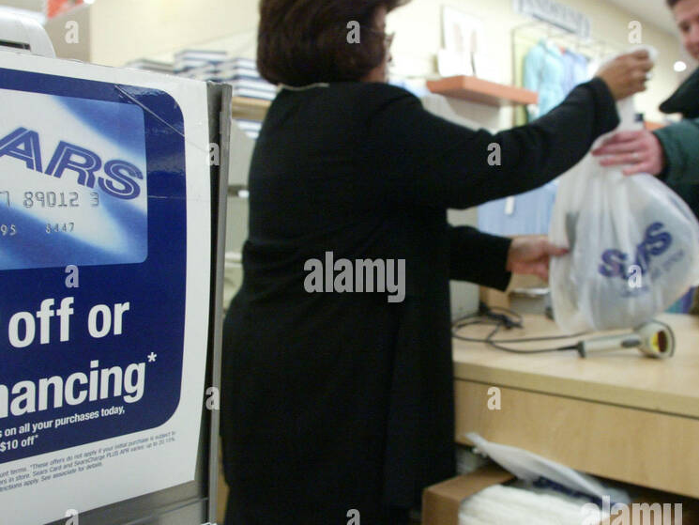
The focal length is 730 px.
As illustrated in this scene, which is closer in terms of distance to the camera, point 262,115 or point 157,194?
point 157,194

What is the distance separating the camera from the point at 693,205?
6.19 feet

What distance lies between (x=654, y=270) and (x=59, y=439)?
3.90 feet

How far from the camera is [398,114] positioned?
3.72 ft

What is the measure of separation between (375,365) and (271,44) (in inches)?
22.2

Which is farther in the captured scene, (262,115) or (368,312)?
(262,115)

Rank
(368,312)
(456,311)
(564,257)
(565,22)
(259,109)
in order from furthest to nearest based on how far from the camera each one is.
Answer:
(565,22)
(259,109)
(456,311)
(564,257)
(368,312)

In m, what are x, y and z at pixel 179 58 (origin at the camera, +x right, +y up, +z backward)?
(-0.76, 0.91, -3.36)

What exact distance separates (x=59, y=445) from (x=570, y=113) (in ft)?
3.53

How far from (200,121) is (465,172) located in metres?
0.72

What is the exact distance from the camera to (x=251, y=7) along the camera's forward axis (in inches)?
143

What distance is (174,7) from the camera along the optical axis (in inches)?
161

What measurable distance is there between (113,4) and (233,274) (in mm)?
3189

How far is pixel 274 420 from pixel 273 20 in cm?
66

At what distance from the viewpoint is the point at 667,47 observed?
7720 millimetres

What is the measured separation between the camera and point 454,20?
4.41m

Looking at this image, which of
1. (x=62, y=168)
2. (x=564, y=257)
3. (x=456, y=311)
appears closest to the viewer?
(x=62, y=168)

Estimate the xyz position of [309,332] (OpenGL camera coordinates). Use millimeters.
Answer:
(-65, -114, -1166)

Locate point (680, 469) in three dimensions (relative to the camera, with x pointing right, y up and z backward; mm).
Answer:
(494, -308, -1061)

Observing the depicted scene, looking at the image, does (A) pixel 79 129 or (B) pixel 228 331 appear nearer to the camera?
(A) pixel 79 129

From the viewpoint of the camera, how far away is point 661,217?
1332 mm

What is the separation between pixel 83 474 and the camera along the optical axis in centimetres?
42

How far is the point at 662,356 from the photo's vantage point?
4.34 ft
